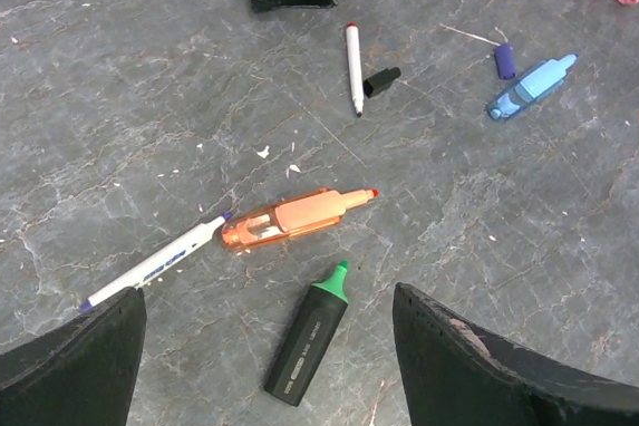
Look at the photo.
Q: When swapping the blue marker near (x=543, y=78) and the black cap near (x=379, y=81), which object travels toward the left of the frame: the blue marker near (x=543, y=78) or the black cap near (x=379, y=81)?
A: The blue marker
Q: From the camera's perspective, is 'to the right of the blue marker near (x=543, y=78)' a wrong description of where the black cap near (x=379, y=81) is?
A: Yes
Q: If a waterline drawn on the image rose steadily from its bottom edge, which of the blue marker near (x=543, y=78) or the orange marker near (x=307, y=213) would it reach last?
A: The blue marker
Q: Pushing a blind up over this picture from the bottom, which disappears first: the orange marker near (x=307, y=213) or the black cap near (x=379, y=81)?
A: The orange marker
